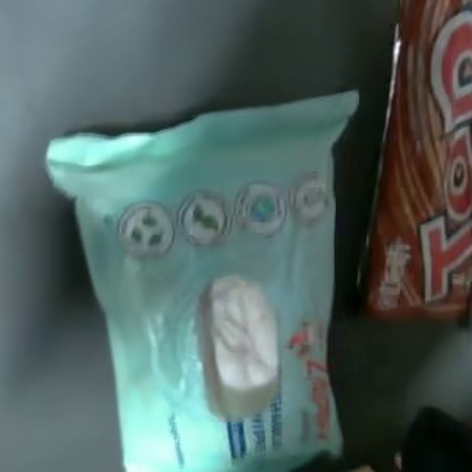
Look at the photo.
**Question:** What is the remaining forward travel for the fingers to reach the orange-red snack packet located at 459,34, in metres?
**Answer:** 0.081 metres forward.

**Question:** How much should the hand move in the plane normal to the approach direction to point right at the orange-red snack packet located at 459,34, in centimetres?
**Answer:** Shift 8.3 centimetres to the right and 7.2 centimetres up.

